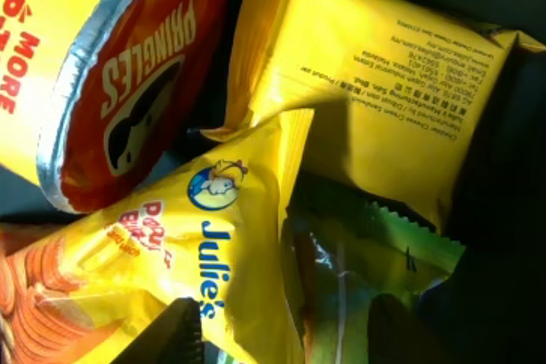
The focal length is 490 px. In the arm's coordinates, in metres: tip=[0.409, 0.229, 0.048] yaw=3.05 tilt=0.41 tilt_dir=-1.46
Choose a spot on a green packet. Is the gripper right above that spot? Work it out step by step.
Green packet: at (369, 254)
Spot straight below the gripper: (285, 304)
Offset right in the image ≈ 0.020 m
Offset up in the image ≈ 0.007 m
Image right, in the arm's axes = (cos(yaw), sin(yaw)) = (cos(3.05), sin(3.05)) = (-0.996, 0.091)
Image up, in the arm's axes = (-sin(yaw), cos(yaw)) = (-0.091, -0.996)
Move = offset right · image right + offset up · image up = 0.020 · (-0.996, 0.091) + 0.007 · (-0.091, -0.996) = (-0.021, -0.005) m
Goal = tip + move = (0.409, 0.229) + (-0.021, -0.005) = (0.388, 0.224) m
Length of the move = √((-0.021)² + (-0.005)²) = 0.022 m
Lined up (within 0.02 m)? 0.022 ≥ 0.02, so no
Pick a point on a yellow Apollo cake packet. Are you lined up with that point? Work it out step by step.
Yellow Apollo cake packet: at (346, 51)
Spot straight below the gripper: (285, 304)
Offset right in the image ≈ 0.014 m
Offset up in the image ≈ 0.059 m
Image right, in the arm's axes = (cos(yaw), sin(yaw)) = (cos(3.05), sin(3.05)) = (-0.996, 0.091)
Image up, in the arm's axes = (-sin(yaw), cos(yaw)) = (-0.091, -0.996)
Move = offset right · image right + offset up · image up = 0.014 · (-0.996, 0.091) + 0.059 · (-0.091, -0.996) = (-0.019, -0.057) m
Goal = tip + move = (0.409, 0.229) + (-0.019, -0.057) = (0.390, 0.172) m
Length of the move = √((-0.019)² + (-0.057)²) = 0.060 m
Lined up (within 0.02 m)? 0.060 ≥ 0.02, so no
